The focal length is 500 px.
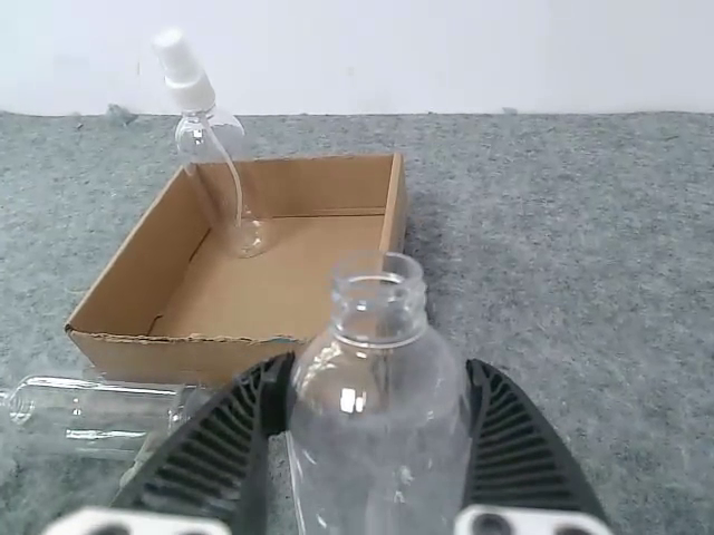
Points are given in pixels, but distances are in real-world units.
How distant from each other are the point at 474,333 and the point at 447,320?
0.017 metres

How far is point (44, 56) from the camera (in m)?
0.527

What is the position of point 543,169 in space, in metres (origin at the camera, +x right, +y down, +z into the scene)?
(0.130, -0.073, 0.371)

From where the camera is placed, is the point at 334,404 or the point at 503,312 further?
the point at 503,312

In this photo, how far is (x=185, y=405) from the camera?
24.4 cm

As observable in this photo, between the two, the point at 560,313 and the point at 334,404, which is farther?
the point at 560,313

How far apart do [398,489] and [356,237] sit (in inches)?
9.61

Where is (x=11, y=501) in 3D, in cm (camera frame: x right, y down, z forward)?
(-17.0, 11.1, 23.7)

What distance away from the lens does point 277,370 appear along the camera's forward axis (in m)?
0.118

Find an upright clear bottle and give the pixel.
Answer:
(379, 386)

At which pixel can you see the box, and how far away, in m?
(279, 268), 0.334 m

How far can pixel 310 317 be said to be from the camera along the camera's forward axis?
298 mm

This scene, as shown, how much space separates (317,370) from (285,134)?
390 mm

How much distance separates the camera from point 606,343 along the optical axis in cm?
25.7

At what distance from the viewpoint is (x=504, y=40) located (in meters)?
0.400

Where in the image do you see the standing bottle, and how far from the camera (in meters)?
(211, 144), 0.296 meters

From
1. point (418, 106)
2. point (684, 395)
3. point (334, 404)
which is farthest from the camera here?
point (418, 106)

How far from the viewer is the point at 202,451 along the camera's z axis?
0.091 metres

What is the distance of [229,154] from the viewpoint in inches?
12.03

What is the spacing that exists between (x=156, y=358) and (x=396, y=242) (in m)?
0.141
